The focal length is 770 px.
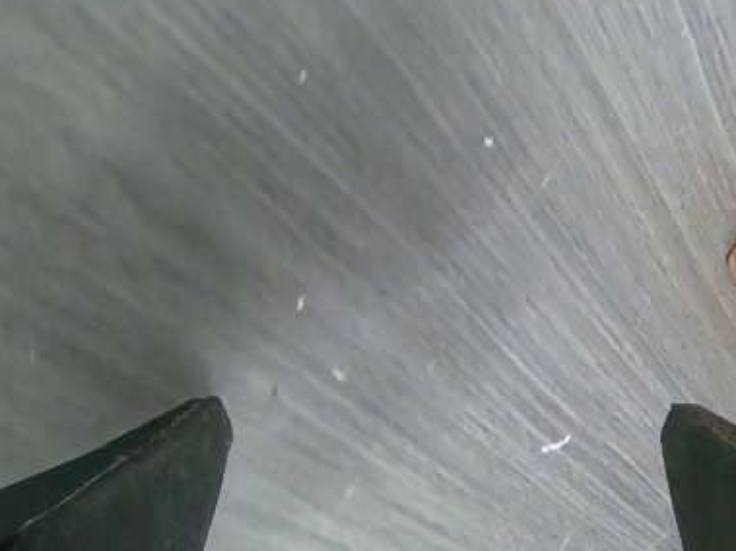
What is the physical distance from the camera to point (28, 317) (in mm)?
137

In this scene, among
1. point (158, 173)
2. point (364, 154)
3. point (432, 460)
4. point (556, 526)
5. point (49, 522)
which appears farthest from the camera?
point (556, 526)

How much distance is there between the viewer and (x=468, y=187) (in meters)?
0.180

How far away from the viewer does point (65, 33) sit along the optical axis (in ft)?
0.419

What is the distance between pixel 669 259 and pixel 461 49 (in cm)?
10.7

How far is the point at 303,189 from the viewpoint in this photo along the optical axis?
0.158 m

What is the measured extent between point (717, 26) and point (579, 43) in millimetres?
55

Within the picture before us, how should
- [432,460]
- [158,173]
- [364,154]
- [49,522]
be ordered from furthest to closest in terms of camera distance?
[432,460] → [364,154] → [158,173] → [49,522]

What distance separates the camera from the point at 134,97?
136 millimetres

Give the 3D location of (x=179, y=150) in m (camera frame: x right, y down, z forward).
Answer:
(-0.033, -0.022, 0.143)

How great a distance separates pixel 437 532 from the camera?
0.698ft

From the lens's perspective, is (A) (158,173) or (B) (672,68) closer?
(A) (158,173)

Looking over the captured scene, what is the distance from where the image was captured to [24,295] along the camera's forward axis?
136 millimetres

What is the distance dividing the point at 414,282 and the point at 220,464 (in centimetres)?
6.1

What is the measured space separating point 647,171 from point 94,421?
0.516ft

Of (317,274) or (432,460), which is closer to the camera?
(317,274)

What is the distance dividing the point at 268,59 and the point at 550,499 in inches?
6.44

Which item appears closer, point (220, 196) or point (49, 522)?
point (49, 522)

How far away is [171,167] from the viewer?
5.61 inches

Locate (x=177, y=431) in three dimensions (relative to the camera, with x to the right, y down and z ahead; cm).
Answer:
(-3.1, 2.6, 12.9)

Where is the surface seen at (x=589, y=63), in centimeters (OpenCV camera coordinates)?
(5.5, -5.3, 18.8)

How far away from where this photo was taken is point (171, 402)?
157 millimetres

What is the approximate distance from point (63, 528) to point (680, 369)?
21.8cm
